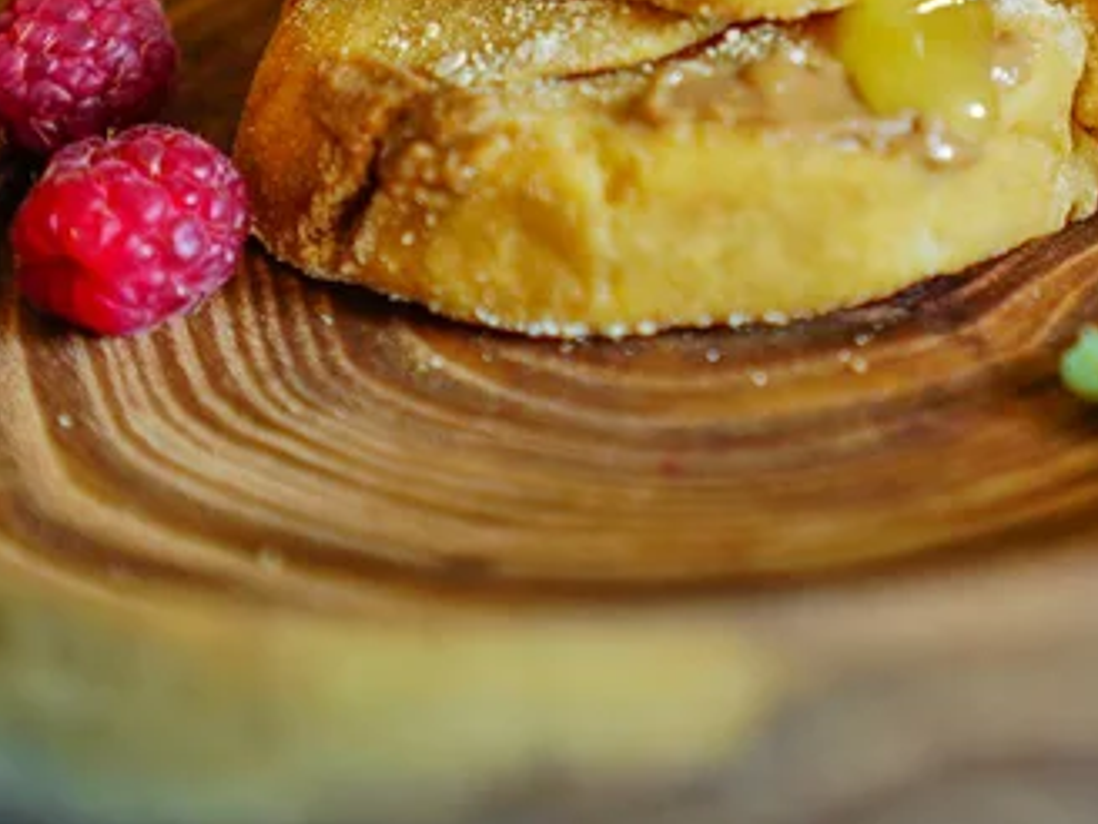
> Is the red raspberry at (132,229)'s width bigger than 5 centimetres? Answer yes or no.
no
> What's the length of the vector from the red raspberry at (132,229) to the golden bread slice at (641,149)?
about 4.6 centimetres
